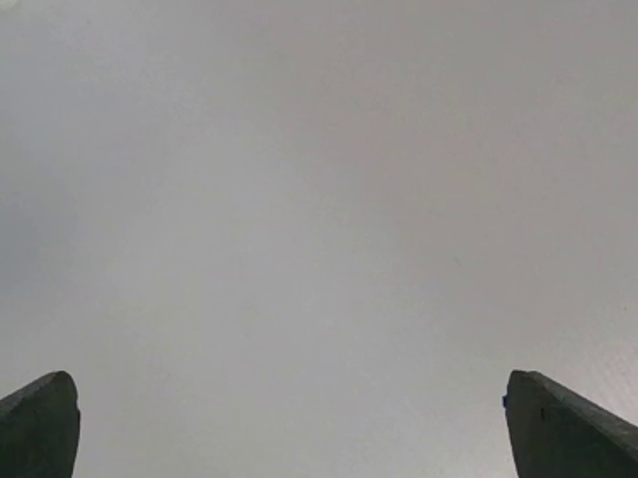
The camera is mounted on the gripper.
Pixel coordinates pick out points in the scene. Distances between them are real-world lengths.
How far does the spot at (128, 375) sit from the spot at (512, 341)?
6.9 inches

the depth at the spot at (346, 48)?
13.9 inches

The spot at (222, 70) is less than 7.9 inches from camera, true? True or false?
false

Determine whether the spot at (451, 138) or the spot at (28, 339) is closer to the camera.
the spot at (28, 339)

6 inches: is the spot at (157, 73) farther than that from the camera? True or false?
true

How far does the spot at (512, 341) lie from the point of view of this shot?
13.5 inches

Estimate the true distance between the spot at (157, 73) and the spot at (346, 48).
3.5 inches

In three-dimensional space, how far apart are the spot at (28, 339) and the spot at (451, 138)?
8.3 inches

